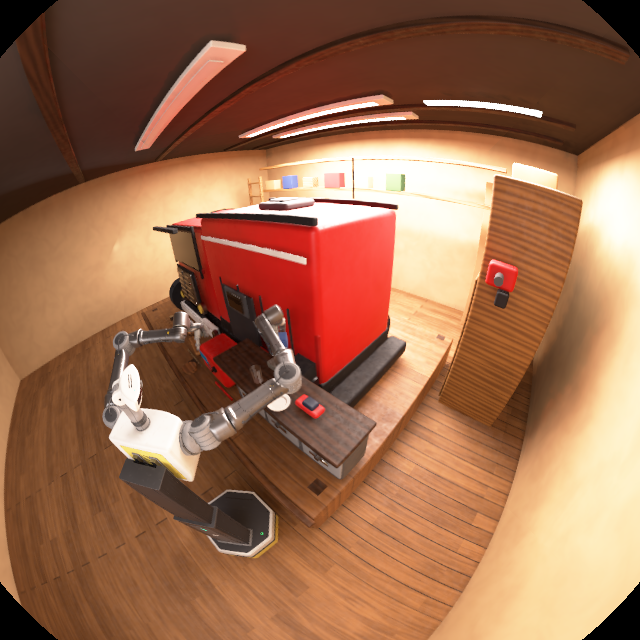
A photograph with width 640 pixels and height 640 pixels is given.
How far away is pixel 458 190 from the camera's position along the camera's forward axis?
3.177 meters

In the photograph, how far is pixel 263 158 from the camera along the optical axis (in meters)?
5.574

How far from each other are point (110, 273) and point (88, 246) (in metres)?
0.789

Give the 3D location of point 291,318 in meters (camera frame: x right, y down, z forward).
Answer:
(-0.199, -0.010, 1.733)

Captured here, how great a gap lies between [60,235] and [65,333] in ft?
6.701

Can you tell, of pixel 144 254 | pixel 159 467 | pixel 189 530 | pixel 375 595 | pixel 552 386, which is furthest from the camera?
pixel 144 254

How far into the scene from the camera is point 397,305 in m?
4.301

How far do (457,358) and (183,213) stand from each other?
5789mm

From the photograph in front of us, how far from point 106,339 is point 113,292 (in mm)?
1042

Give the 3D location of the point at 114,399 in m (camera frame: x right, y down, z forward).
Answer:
(-0.647, 0.250, 0.569)

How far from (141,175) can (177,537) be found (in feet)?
19.285

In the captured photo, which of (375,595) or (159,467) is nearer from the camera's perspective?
(159,467)

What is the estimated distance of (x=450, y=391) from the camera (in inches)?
89.60

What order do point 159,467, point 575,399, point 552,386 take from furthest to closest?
point 552,386 → point 575,399 → point 159,467

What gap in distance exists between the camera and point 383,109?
6.959ft

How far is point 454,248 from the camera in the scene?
368.6 centimetres

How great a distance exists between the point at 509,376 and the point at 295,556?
2306 mm

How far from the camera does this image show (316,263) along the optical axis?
53.42 inches

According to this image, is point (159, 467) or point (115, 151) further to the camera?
point (115, 151)

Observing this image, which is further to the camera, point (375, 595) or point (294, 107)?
point (294, 107)

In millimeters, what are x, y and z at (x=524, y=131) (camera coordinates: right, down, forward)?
(2473, -2280, 1648)

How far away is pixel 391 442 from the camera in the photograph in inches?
78.37

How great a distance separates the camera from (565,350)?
1.633 meters
